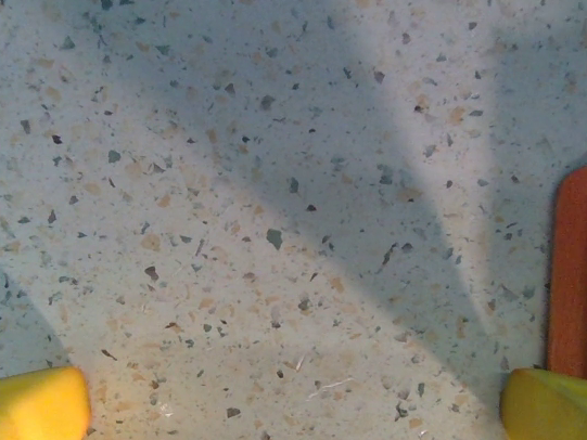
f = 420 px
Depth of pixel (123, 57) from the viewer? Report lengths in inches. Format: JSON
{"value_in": 3.6}
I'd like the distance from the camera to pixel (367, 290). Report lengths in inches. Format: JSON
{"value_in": 3.6}
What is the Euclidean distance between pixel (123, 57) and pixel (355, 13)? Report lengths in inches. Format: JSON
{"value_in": 2.0}
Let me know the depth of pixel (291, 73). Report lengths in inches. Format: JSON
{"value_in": 3.6}
